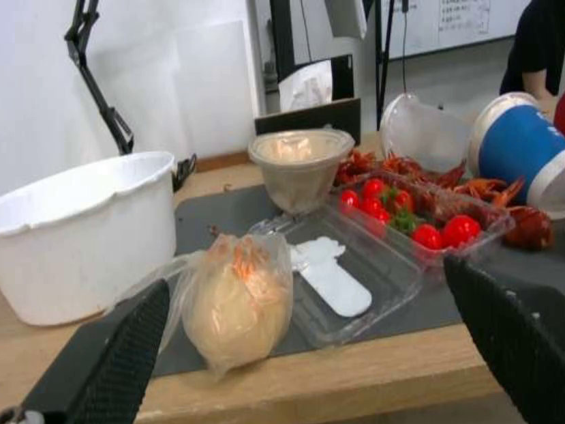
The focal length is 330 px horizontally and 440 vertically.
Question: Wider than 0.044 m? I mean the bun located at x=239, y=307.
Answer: Yes

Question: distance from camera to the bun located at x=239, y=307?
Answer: 232 mm

